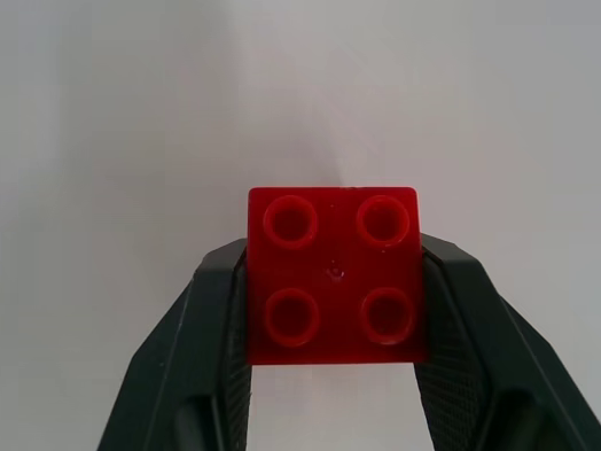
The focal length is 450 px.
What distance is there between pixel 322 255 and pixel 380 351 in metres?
0.019

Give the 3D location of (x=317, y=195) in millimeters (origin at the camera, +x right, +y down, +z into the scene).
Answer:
(3, -5, 81)

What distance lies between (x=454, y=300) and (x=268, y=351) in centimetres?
3.2

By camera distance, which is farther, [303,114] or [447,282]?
[303,114]

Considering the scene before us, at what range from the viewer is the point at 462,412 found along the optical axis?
0.212ft

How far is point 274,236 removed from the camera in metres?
0.079

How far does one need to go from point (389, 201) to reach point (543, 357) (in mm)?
34

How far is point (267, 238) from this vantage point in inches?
3.15

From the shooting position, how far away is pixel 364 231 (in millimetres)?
80

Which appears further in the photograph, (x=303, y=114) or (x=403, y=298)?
(x=303, y=114)

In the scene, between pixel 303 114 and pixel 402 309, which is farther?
pixel 303 114

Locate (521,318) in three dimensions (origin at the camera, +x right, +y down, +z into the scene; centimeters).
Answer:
(3.3, 1.4, 6.7)

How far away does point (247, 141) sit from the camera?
0.426 ft

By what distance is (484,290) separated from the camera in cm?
6.9

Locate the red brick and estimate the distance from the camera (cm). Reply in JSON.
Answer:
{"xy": [334, 273], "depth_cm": 7.9}

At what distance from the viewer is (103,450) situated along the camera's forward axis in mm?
55

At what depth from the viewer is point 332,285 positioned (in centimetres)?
7.9
